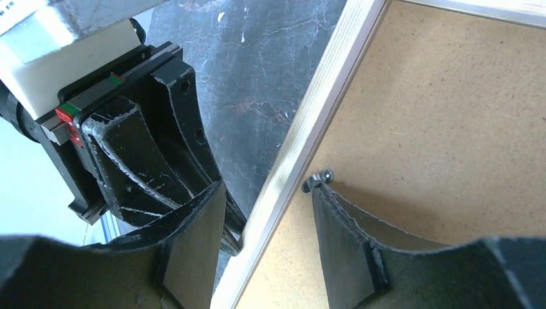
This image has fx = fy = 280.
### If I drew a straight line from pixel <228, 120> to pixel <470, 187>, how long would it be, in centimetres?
Approx. 17.8 centimetres.

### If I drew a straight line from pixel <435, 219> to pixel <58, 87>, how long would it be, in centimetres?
Approx. 16.5 centimetres.

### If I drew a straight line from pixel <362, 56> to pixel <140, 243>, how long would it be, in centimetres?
Approx. 13.2 centimetres.

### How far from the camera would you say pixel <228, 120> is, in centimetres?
Approx. 23.8 centimetres.

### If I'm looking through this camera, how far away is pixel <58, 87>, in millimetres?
Approx. 109 millimetres.

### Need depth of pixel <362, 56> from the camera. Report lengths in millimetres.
Approx. 144 millimetres.

